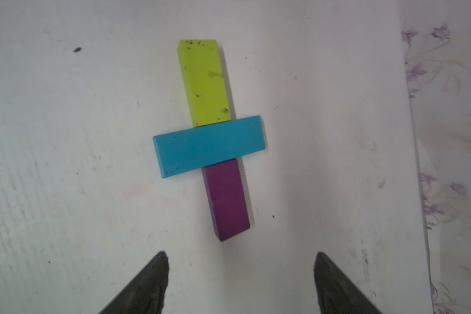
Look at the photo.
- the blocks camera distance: 6.3 inches
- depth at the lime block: 6.2 inches
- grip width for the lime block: 1.3 inches
